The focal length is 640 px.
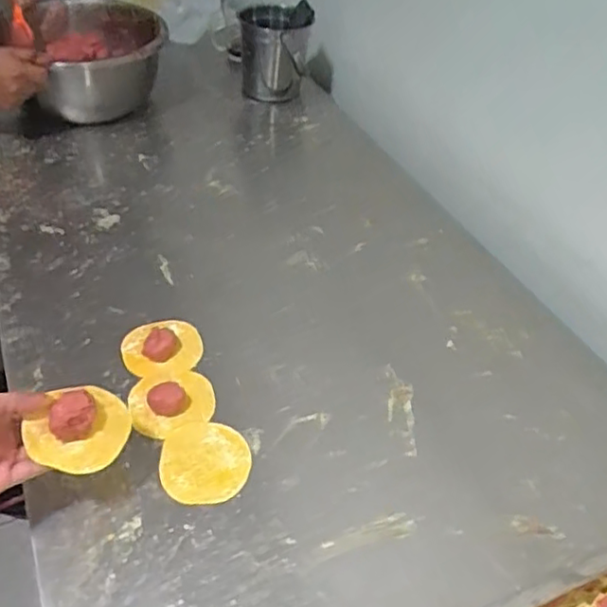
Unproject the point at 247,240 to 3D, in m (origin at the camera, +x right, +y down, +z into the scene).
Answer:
(-0.072, -0.081, 0.810)

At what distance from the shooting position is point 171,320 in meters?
0.684

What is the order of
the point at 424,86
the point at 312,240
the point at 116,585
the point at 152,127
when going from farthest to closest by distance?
the point at 424,86 → the point at 152,127 → the point at 312,240 → the point at 116,585

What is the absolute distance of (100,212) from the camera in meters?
0.793

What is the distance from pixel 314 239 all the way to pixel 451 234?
17.9 cm

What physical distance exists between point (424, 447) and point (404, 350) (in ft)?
0.388

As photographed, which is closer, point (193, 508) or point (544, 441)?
point (193, 508)

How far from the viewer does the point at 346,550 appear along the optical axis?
1.737 ft

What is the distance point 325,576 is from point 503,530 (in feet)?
0.524

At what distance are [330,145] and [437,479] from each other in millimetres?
574

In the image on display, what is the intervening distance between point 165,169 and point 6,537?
86.8 centimetres

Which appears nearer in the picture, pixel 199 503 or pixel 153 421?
pixel 199 503

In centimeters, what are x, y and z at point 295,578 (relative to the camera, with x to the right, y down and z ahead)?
(-0.6, 21.8, 51.1)

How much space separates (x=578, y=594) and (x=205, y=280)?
476mm

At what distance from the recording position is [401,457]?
594mm

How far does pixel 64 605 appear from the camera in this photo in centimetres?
48.0

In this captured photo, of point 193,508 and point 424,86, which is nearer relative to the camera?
point 193,508

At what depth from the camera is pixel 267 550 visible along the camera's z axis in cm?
52.3

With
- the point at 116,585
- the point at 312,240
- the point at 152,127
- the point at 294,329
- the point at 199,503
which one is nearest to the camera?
the point at 116,585

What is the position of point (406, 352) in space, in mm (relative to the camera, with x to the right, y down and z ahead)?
(110, 52, 685)

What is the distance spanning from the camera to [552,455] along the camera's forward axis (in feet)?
1.988

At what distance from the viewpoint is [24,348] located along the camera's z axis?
650 mm

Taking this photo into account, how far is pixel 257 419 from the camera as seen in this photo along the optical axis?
611 mm
